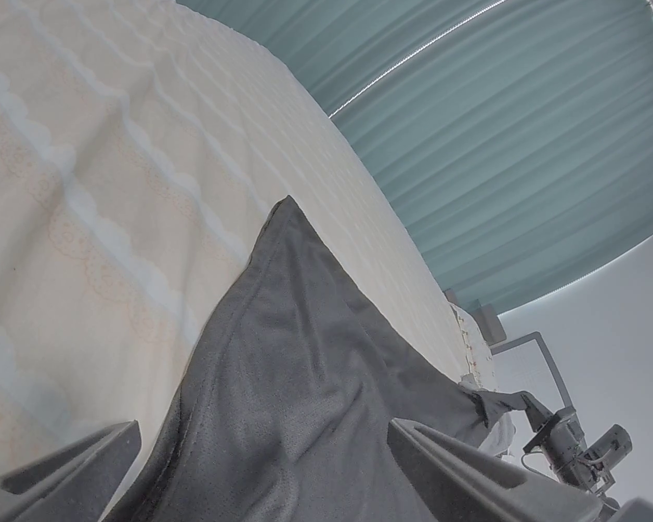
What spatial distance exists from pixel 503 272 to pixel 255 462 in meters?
2.097

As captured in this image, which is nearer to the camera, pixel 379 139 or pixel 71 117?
pixel 71 117

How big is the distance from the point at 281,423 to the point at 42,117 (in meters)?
0.234

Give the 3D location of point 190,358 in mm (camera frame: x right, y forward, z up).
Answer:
(-67, 118, -49)

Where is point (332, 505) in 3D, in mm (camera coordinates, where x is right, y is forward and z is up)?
(13, 142, -163)

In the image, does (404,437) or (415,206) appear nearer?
(404,437)

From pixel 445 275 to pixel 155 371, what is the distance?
77.60 inches

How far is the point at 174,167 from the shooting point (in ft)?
0.569

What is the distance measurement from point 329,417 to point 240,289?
0.379 feet

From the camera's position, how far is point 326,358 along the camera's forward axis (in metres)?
0.213

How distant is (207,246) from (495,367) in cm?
187.6

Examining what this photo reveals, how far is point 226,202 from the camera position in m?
0.210

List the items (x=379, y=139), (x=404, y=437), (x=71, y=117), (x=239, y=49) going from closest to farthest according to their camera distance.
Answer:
1. (x=404, y=437)
2. (x=71, y=117)
3. (x=239, y=49)
4. (x=379, y=139)

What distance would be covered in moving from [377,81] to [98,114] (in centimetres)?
155.9

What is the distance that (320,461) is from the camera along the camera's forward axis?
154 millimetres

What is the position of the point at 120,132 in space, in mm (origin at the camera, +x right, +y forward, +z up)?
(-132, 141, 93)

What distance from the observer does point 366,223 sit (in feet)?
1.972

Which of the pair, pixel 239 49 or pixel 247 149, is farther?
pixel 239 49

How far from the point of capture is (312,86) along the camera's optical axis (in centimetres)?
140.0

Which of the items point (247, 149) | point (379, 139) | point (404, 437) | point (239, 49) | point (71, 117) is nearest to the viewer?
point (404, 437)

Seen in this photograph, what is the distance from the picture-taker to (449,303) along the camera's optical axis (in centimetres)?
160.9

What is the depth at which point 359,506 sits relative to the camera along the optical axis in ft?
0.537

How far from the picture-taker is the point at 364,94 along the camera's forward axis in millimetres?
1393
